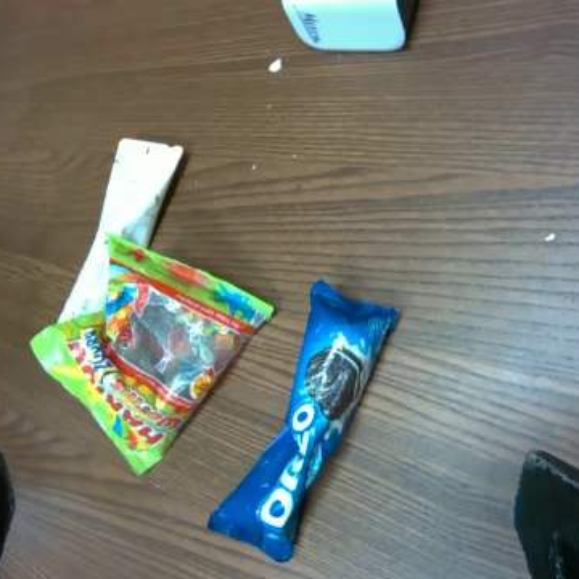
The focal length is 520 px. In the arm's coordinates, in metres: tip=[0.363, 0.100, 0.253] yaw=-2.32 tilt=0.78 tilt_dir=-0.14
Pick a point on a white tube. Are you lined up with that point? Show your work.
White tube: at (145, 166)
Going straight down, the gripper lands at: (472, 413)
Error right in the picture ≈ -0.267 m
Error up in the picture ≈ 0.212 m
Picture right, in the arm's axes = (cos(yaw), sin(yaw)) = (cos(-2.32), sin(-2.32)) = (-0.681, -0.732)
Picture up, in the arm's axes = (-sin(yaw), cos(yaw)) = (0.732, -0.681)
Move = error right · picture right + error up · picture up = -0.267 · (-0.681, -0.732) + 0.212 · (0.732, -0.681) = (0.337, 0.051) m
Target = tip + move = (0.363, 0.100) + (0.337, 0.051) = (0.700, 0.151) m
Length of the move = √(0.337² + 0.051²) = 0.341 m
Lined up (within 0.02 m)? 0.341 ≥ 0.02, so no
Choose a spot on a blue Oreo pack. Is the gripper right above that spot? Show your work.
Blue Oreo pack: at (256, 517)
Going straight down, the gripper lands at: (472, 413)
Error right in the picture ≈ -0.129 m
Error up in the picture ≈ -0.068 m
Picture right, in the arm's axes = (cos(yaw), sin(yaw)) = (cos(-2.32), sin(-2.32)) = (-0.681, -0.732)
Picture up, in the arm's axes = (-sin(yaw), cos(yaw)) = (0.732, -0.681)
Move = error right · picture right + error up · picture up = -0.129 · (-0.681, -0.732) + (-0.068) · (0.732, -0.681) = (0.038, 0.141) m
Target = tip + move = (0.363, 0.100) + (0.038, 0.141) = (0.401, 0.241) m
Length of the move = √(0.038² + 0.141²) = 0.146 m
Lined up (within 0.02 m)? 0.146 ≥ 0.02, so no
